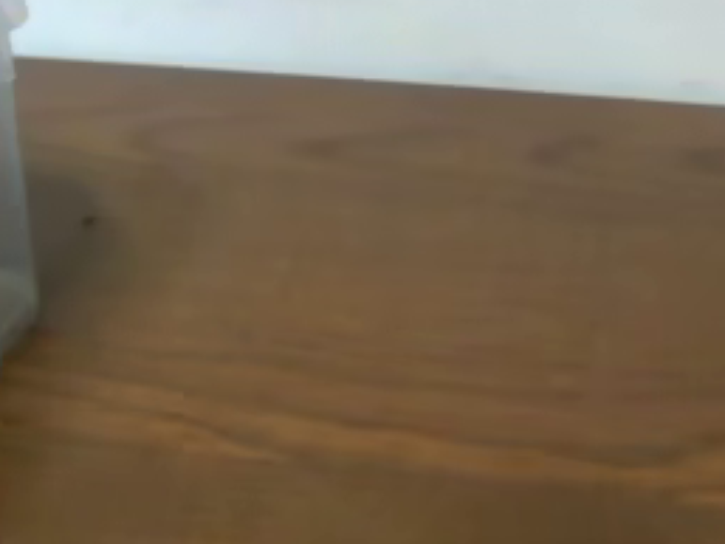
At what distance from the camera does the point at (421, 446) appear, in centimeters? 34.1cm
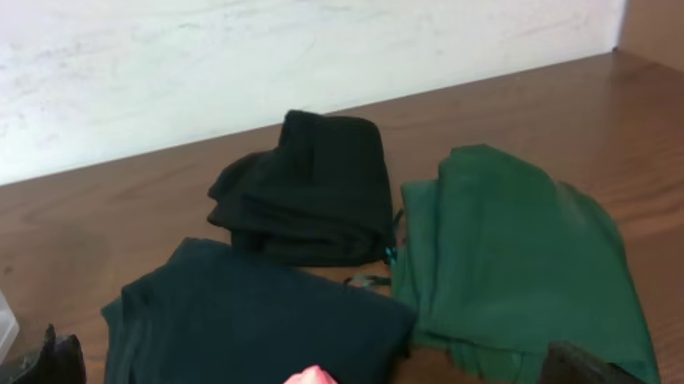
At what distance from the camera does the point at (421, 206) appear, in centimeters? 32.2cm
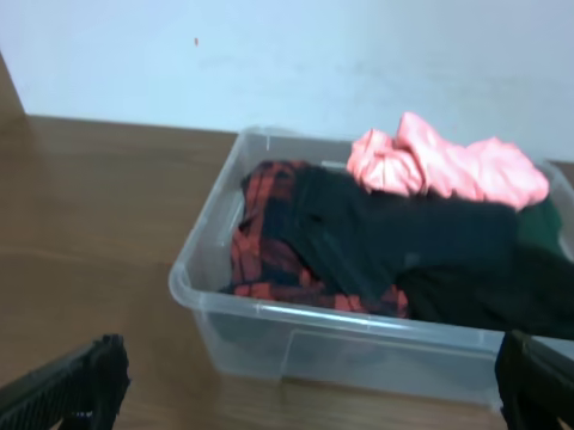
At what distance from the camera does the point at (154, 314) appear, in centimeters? 43.4cm
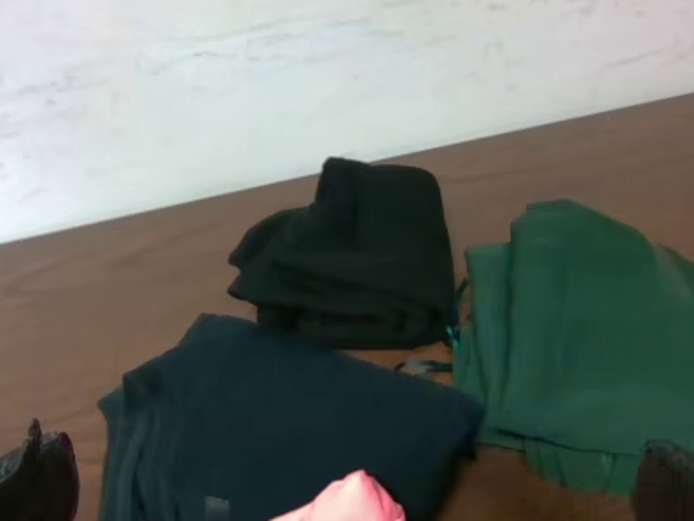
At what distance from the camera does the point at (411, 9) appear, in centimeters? 56.6cm
